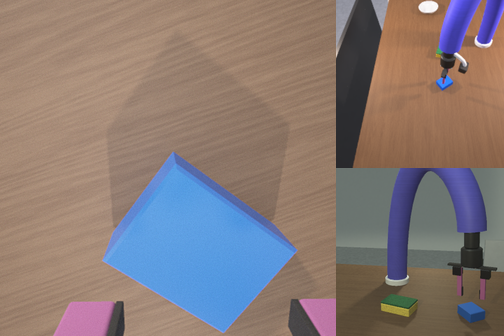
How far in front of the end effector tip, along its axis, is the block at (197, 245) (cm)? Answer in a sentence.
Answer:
It's 3.0 centimeters.
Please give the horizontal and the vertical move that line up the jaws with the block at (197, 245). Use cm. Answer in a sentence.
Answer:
The offset is 0.0 centimeters left and 0.4 centimeters up.
